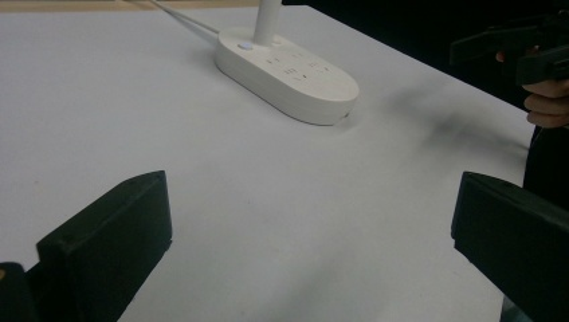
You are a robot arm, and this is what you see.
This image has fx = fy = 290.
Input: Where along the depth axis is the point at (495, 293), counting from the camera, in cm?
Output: 19.4
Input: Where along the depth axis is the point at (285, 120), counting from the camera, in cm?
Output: 28.7
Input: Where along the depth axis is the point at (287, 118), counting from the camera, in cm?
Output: 28.9
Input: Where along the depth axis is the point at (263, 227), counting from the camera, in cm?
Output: 18.7
